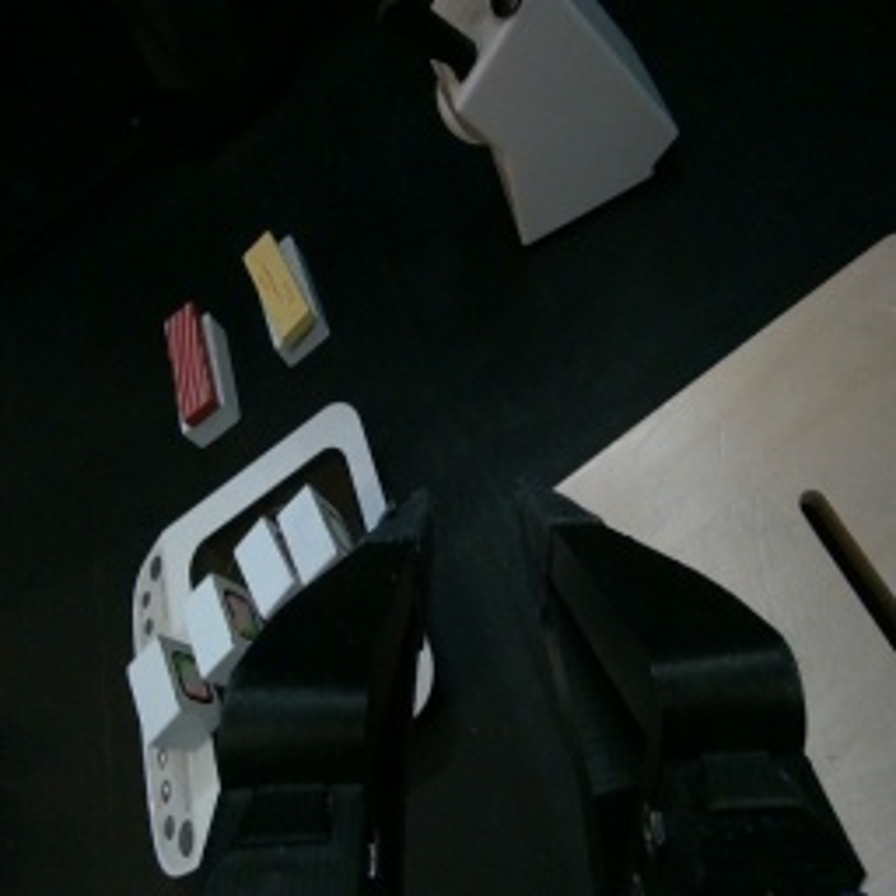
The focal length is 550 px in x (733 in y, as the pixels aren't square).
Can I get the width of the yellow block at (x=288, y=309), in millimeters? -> Around 29 mm, I'd say.
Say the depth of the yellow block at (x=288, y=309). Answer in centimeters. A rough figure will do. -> Approximately 39 cm.
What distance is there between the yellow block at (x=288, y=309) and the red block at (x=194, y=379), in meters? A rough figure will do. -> Around 0.08 m, point to point.
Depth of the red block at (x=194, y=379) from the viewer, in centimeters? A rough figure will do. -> Roughly 40 cm from the viewpoint.
